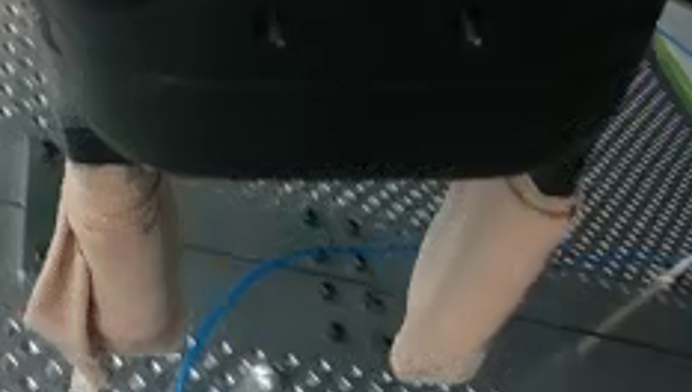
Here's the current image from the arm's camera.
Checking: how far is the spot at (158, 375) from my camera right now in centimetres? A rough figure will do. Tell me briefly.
About 42 centimeters from the camera.
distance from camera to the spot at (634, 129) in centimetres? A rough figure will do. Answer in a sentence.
It's 93 centimeters away.
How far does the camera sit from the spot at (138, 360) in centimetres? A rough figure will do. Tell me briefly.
Depth: 42 centimeters.
